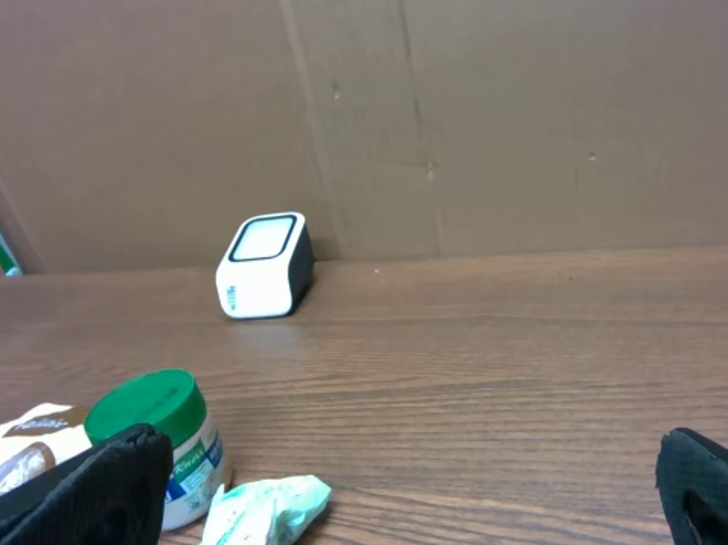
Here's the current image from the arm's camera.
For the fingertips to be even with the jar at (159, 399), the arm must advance 176 millimeters.
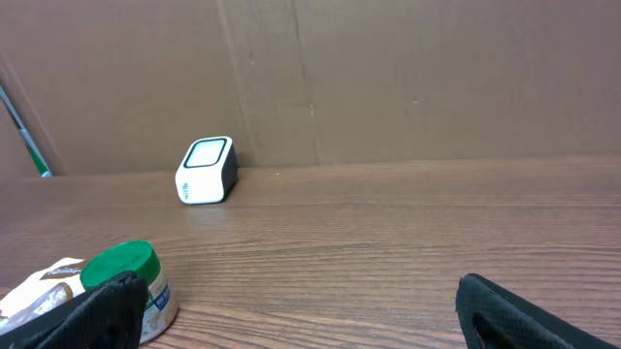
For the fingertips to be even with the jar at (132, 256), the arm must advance 176 millimeters.
